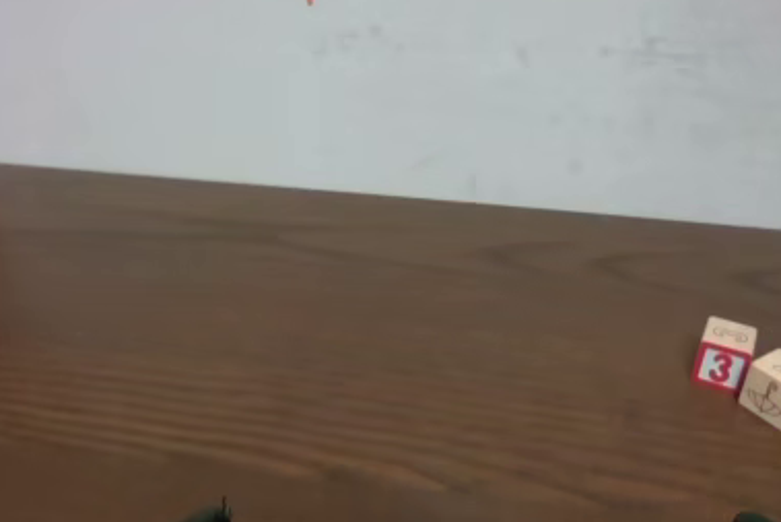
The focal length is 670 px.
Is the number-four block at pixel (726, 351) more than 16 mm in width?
yes
